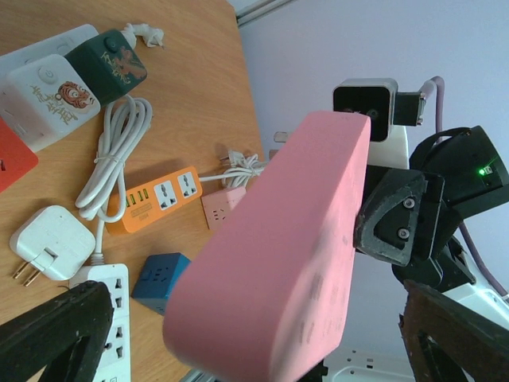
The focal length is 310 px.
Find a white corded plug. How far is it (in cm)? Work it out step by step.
Pixel: (53, 243)
Opposite edges: (22, 225), (72, 275)
Size in pixels = sqrt((72 - 22)^2 + (275 - 225)^2) = 71 px
Actual size: about 6.6 cm
Distance = focal length * actual size / size in pixels = 310 * 6.6 / 71 = 28.8 cm
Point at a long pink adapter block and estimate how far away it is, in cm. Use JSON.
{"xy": [257, 308], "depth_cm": 7.1}
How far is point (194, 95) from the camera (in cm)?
56.6
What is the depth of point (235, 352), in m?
0.069
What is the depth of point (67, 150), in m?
0.339
